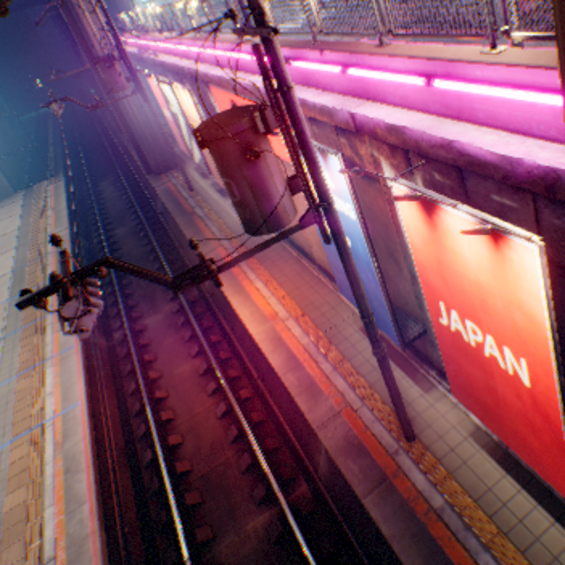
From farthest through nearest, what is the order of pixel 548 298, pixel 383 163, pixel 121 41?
pixel 121 41, pixel 383 163, pixel 548 298

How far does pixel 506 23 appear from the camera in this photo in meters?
5.30

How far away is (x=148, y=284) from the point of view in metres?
22.4

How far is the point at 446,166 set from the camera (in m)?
6.54

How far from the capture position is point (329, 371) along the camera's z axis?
12.8 metres

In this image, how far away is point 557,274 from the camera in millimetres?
5725

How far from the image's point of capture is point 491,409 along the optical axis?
7.90 metres

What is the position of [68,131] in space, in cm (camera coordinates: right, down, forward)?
(-2272, -1672, 5751)

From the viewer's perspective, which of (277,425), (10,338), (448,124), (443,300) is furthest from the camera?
(10,338)

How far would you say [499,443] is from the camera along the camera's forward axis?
9621 millimetres

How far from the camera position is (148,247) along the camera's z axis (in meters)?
25.4

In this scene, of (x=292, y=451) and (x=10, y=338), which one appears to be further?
(x=10, y=338)

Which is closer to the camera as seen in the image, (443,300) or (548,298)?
(548,298)

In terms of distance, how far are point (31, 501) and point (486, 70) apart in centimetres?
1310

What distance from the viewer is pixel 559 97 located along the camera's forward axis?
443cm

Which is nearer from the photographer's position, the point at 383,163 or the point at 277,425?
the point at 383,163

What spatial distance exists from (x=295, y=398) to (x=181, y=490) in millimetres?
3476

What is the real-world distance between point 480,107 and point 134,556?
37.1ft

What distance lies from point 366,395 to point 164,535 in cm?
526

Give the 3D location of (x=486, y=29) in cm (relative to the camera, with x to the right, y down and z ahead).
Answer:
(238, -294, 536)

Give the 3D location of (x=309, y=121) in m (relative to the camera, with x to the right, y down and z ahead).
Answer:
(0.59, -3.37, 10.35)

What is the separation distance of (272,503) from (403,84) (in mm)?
9286

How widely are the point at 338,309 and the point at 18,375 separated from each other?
1023cm
